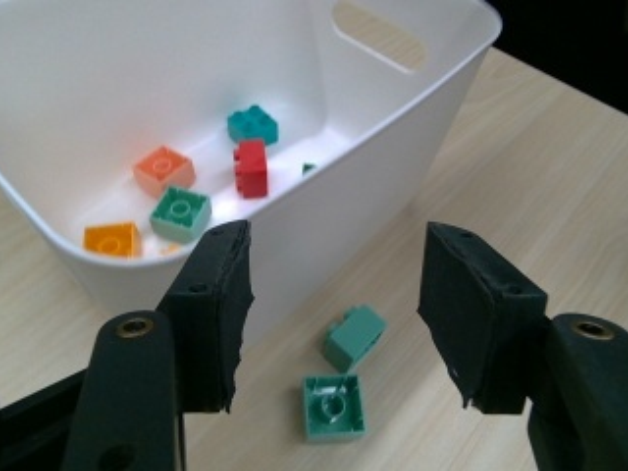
The z-distance from the camera to the point at (595, 238) is 353 mm.
Between the point at (352, 358) and the point at (177, 161), the one that comes first in depth is the point at (352, 358).
The distance of the point at (385, 244) from the point at (63, 354) is about 227 mm.
Seen from the camera, the point at (385, 244) lies further off than the point at (63, 354) by about 76 mm.
The estimated depth of the point at (499, 93) from the camera is 457 mm.
The point at (61, 322) lies at roughly 259 mm from the camera.
distance from the point at (177, 161) to the point at (595, 238) is roughly 340 mm
Between the point at (61, 322) and the point at (499, 93), the distance is 455 mm.
